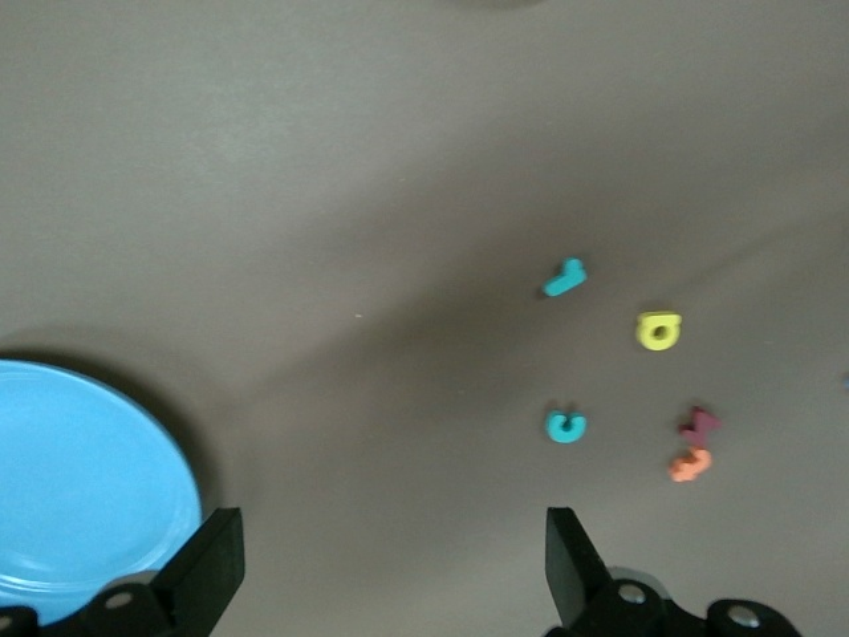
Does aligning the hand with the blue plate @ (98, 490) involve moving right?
no
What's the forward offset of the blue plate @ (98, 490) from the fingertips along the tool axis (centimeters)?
about 16 centimeters
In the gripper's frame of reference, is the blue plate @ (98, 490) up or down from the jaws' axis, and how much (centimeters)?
down by 6 centimeters
